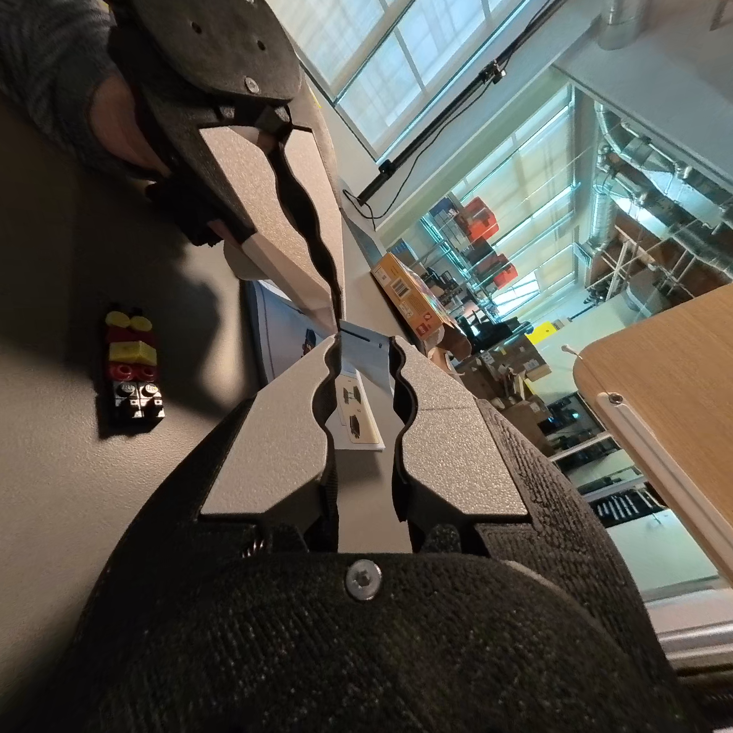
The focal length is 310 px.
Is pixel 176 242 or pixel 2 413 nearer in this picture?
pixel 2 413

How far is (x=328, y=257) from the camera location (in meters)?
0.161

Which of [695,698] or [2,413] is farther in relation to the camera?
[695,698]

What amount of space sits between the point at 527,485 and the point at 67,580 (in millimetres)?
124

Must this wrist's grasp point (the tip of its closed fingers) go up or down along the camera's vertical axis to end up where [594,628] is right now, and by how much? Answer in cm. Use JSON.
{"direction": "down", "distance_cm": 5.3}

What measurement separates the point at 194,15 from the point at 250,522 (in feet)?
0.585

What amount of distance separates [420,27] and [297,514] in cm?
372.2

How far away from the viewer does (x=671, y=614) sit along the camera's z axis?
108.63 inches

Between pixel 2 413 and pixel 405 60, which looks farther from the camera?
pixel 405 60

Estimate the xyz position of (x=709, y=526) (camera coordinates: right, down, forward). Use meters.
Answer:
(0.289, 0.135, 0.259)

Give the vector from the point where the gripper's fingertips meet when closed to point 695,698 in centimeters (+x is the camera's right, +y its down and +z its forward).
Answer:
(159.2, 162.0, 133.3)

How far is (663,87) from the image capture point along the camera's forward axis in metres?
2.245

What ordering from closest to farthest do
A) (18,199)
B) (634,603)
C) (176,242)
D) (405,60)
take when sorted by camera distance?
(634,603) → (18,199) → (176,242) → (405,60)

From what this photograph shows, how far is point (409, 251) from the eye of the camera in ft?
12.557

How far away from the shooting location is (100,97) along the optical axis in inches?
5.64

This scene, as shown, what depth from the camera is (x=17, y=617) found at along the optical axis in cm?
7.5

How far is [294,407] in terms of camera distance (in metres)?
0.092

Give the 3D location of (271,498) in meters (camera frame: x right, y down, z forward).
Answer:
(-0.021, 0.029, 0.067)

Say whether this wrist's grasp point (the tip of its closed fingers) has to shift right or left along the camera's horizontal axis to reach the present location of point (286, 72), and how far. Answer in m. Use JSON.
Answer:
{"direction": "left", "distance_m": 0.038}

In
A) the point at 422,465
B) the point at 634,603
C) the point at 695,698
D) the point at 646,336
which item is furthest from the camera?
the point at 695,698

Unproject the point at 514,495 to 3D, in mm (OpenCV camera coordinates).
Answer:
(32, 28, 67)

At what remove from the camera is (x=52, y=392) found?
0.105m

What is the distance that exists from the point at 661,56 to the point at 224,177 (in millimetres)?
3804

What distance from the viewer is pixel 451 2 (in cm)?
244.2

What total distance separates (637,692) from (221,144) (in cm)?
18.3

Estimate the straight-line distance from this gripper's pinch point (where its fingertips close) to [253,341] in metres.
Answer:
0.086

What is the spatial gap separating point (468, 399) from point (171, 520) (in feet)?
0.266
